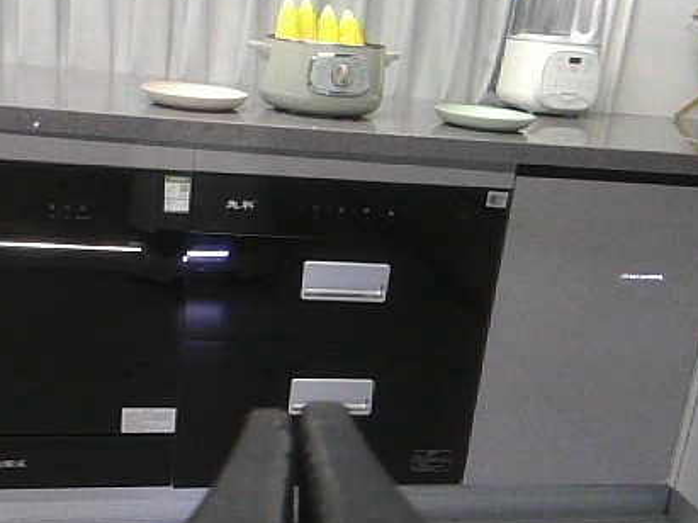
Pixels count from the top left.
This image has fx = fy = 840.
* **lens-to-spot at pixel <422, 393> distance:** 164 cm
* **range delta the spot at pixel <165, 7> minus the spot at pixel <11, 506>:** 39 cm
* **depth of the spot at pixel <602, 72>:** 200 cm
* **distance to the spot at pixel <518, 109> minus distance to the spot at pixel <335, 63>:** 55 cm
* **distance from the spot at pixel <165, 7> to the spot at pixel <11, 506>:** 113 cm
* **the spot at pixel <369, 128> depth:** 151 cm
